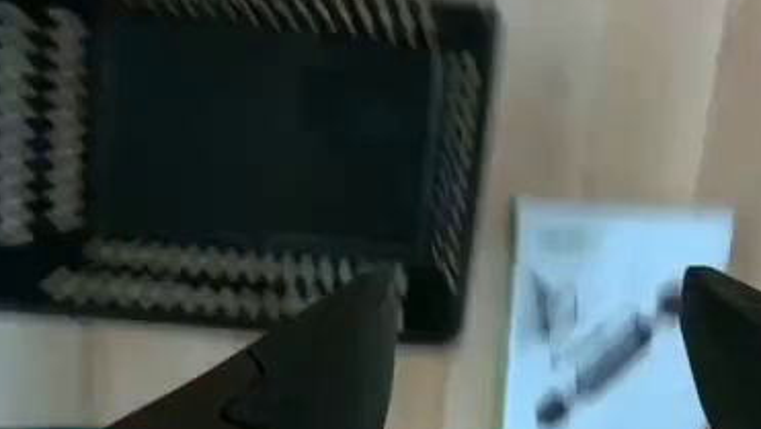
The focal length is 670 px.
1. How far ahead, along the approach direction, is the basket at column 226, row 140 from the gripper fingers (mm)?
134 millimetres more.
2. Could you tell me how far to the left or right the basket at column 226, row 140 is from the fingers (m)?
It comes to 0.103 metres to the left.
